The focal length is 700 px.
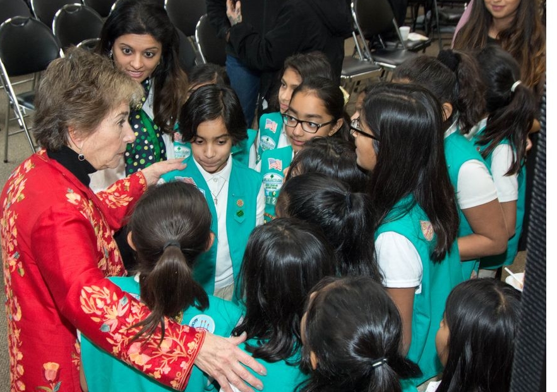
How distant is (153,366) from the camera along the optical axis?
1.35m

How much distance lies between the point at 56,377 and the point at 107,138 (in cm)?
54

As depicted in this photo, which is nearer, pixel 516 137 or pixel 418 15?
pixel 516 137

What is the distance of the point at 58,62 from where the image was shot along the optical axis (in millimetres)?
1575

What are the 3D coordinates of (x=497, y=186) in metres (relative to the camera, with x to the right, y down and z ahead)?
(0.69, -0.03, 2.22)

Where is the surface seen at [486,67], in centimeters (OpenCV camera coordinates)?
(70, -43, 237)

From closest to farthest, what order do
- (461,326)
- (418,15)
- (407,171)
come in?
(461,326) → (407,171) → (418,15)

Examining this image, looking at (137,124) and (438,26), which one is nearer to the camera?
(137,124)

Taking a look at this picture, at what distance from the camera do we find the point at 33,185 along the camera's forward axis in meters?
1.41

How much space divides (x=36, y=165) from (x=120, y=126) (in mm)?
233

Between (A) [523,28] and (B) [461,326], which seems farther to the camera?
(A) [523,28]

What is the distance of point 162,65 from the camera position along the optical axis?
2497 mm

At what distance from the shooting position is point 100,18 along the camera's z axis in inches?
180

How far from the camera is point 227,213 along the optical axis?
2.20 meters

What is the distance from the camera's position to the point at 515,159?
223 cm

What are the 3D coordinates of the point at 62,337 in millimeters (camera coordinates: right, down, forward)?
(-463, 302, 1471)

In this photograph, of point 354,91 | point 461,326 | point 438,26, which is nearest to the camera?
point 461,326

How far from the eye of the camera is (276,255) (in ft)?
4.51

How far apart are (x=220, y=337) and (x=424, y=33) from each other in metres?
5.95

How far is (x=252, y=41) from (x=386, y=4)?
2236mm

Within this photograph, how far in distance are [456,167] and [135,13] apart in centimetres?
120

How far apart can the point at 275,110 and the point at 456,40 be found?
89cm

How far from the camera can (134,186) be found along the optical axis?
6.43ft
